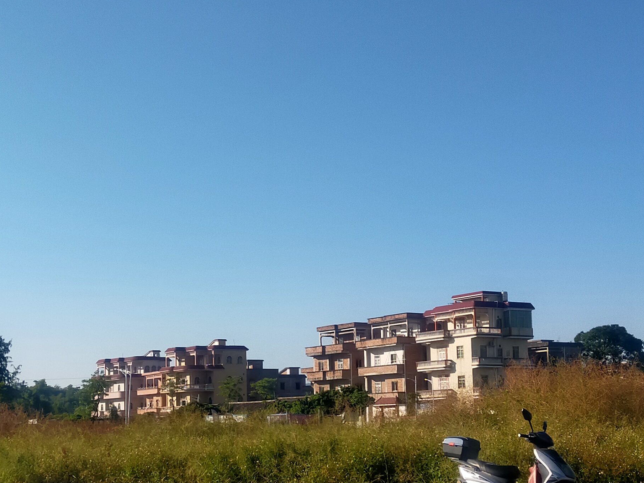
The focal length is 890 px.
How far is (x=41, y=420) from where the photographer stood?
92.7 ft

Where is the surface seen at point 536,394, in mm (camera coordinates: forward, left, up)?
(17222, -4130, -2995)

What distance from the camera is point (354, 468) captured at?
14554 mm

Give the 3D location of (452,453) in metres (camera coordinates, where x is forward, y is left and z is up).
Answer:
(10.84, -1.60, -2.63)

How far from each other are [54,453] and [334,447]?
6823 millimetres

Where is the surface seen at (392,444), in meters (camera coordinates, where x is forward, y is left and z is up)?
(14.94, -1.20, -3.48)

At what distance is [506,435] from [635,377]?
486cm

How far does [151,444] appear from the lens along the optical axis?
18.4m

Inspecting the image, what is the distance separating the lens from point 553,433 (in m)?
14.2

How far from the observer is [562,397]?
16824 mm

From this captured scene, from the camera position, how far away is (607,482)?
12.7 meters

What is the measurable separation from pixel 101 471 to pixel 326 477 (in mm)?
5689

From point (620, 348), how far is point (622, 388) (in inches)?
2640

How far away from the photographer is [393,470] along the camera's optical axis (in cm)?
1459

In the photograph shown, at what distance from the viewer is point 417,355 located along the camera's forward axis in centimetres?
7164

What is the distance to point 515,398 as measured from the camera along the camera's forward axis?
1763 cm
